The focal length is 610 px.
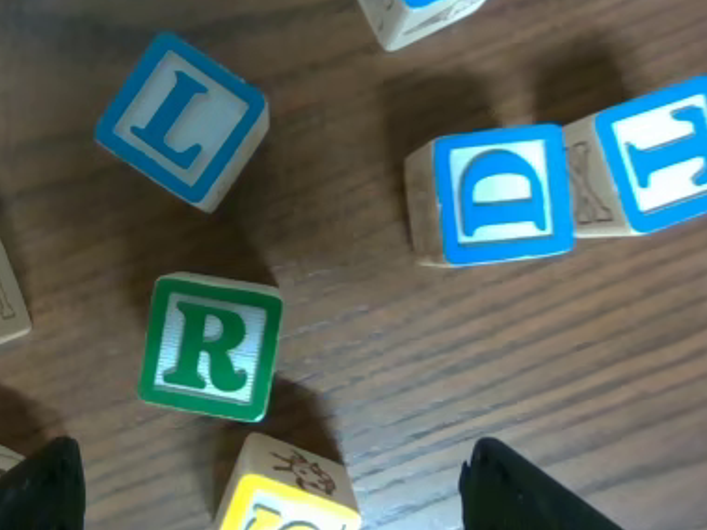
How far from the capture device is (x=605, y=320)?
0.181m

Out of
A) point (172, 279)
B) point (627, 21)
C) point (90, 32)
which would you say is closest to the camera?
point (172, 279)

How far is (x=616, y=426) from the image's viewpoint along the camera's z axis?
0.182 m

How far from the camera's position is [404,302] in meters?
0.173

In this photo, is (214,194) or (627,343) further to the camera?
(627,343)

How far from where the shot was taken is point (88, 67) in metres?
0.159

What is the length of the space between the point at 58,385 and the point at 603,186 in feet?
0.494

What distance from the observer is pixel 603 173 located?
0.491 ft

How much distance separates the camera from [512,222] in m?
0.145

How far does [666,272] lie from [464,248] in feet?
0.243

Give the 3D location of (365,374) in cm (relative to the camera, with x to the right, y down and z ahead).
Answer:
(0.3, 3.1, 17.2)

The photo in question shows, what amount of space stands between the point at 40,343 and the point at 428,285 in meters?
0.110

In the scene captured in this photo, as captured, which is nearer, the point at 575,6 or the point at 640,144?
the point at 640,144

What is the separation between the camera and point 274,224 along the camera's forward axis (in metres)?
0.167

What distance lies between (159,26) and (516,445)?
15.4 centimetres

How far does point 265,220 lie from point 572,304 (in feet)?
0.293

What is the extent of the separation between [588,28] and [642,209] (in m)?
0.061

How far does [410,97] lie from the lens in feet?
0.564

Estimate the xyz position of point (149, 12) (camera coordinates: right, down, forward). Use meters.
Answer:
(-0.057, -0.071, 0.162)

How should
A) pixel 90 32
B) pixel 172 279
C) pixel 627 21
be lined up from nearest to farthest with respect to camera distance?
1. pixel 172 279
2. pixel 90 32
3. pixel 627 21

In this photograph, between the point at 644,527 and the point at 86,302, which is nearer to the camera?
the point at 86,302

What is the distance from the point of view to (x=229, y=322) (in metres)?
0.136

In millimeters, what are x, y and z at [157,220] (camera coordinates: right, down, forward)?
(-55, -12, 163)
